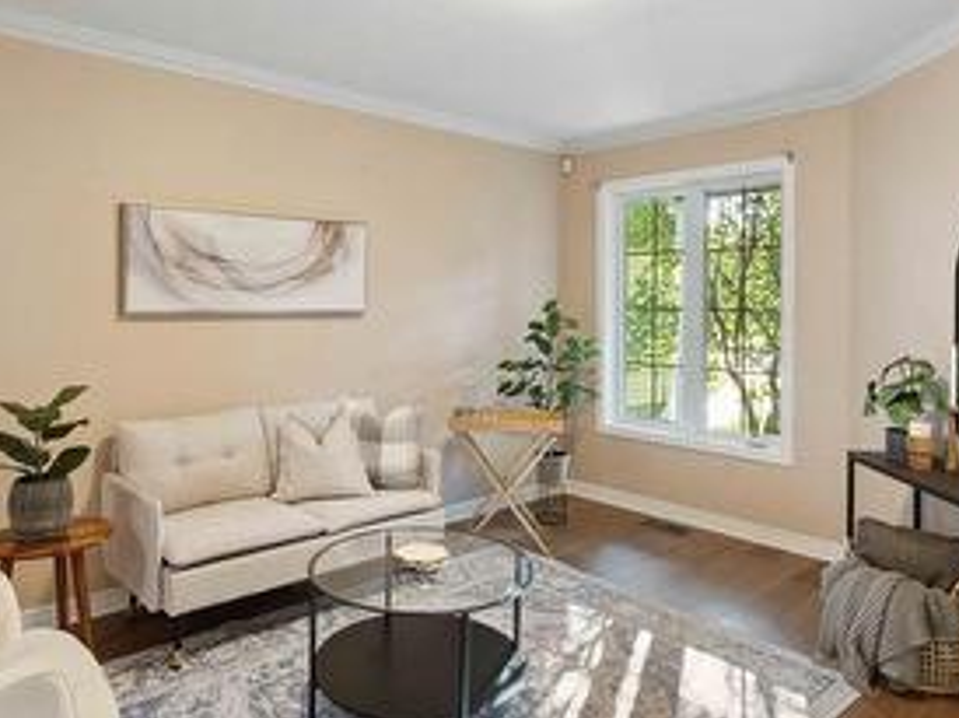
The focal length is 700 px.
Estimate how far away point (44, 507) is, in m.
2.533
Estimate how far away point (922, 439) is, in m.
2.891
